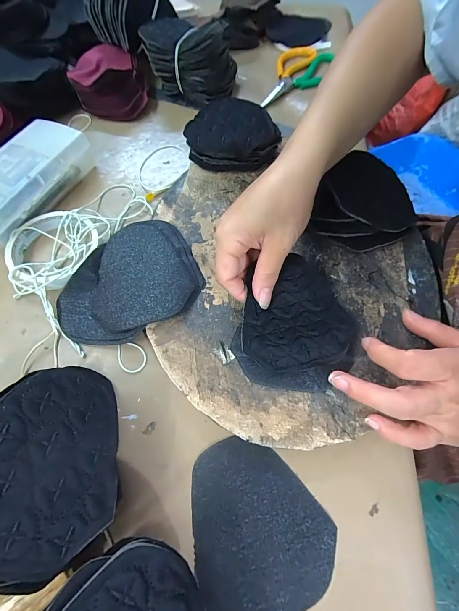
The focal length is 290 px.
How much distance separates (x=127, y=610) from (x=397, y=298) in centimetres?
29.4

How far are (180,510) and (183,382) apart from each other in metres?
0.090

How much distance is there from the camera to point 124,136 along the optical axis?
1.295 ft

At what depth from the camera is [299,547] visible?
0.656 ft

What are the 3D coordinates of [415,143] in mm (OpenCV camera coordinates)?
(793, -692, 1233)

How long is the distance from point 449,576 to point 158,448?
0.995 m

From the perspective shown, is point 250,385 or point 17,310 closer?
point 250,385

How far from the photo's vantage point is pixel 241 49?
494 millimetres

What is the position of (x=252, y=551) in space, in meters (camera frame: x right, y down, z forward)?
(0.016, 0.170, 0.199)

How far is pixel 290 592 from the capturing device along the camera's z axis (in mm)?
190

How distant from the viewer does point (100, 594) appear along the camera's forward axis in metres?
0.146

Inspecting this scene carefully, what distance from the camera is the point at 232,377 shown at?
0.240 m

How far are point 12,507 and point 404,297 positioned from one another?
0.332 meters

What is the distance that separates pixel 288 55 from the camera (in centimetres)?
49.2

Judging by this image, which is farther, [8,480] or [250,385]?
[250,385]

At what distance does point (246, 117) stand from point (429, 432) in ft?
1.179

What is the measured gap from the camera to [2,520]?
15.8 centimetres

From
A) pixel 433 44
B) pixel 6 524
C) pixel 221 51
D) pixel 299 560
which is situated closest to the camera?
pixel 6 524

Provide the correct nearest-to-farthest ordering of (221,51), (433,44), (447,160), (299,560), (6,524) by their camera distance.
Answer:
1. (6,524)
2. (299,560)
3. (433,44)
4. (221,51)
5. (447,160)

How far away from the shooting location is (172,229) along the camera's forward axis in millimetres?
305

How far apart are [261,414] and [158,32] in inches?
19.21

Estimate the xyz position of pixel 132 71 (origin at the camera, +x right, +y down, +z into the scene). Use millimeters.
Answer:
(-131, -315, 389)

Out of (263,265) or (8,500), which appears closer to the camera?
(8,500)
